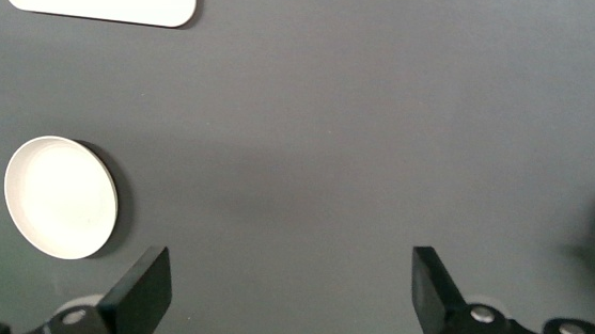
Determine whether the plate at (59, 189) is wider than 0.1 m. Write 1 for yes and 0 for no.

1

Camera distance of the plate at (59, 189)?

approximately 65 cm

